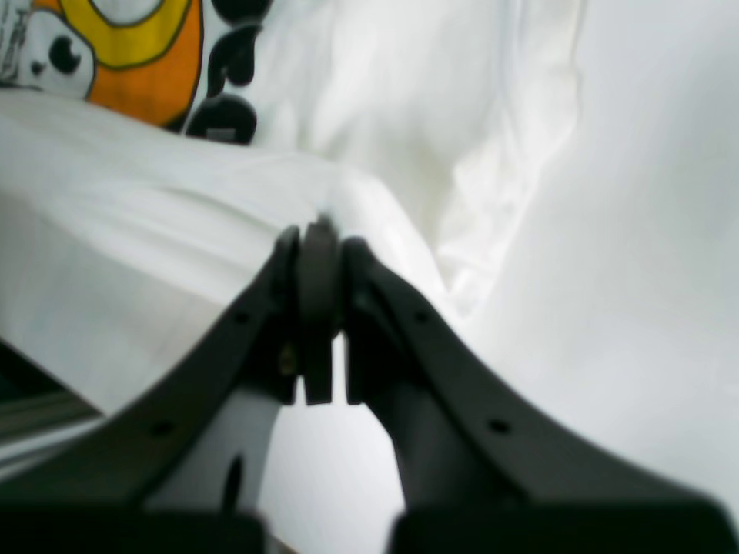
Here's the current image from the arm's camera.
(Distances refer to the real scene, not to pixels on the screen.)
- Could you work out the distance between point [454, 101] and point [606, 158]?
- I get 7.4 cm.
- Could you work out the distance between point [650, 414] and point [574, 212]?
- I get 8.9 cm.
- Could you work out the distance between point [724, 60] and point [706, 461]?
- I get 15.9 cm.
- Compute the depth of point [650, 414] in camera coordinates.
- Somewhere near 18.3 cm.
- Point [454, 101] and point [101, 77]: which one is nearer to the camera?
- That's point [454, 101].
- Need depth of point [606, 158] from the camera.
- 19.1 cm from the camera.
